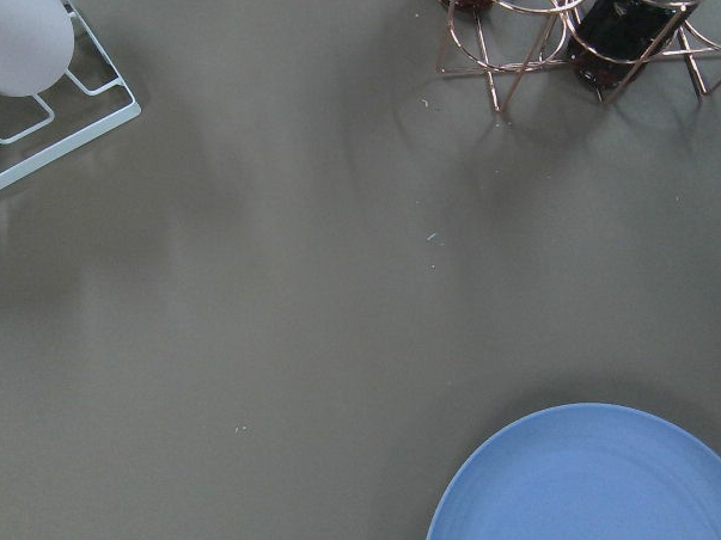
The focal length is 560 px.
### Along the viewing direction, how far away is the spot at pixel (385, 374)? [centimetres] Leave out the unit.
38.6

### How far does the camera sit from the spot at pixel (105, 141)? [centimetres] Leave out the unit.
43.4

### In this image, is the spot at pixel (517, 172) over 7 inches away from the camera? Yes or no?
yes

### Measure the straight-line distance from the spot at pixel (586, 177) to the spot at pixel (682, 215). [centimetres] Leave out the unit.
7.8

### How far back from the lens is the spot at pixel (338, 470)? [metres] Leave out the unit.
0.367

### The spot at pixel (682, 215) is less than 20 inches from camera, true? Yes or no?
yes

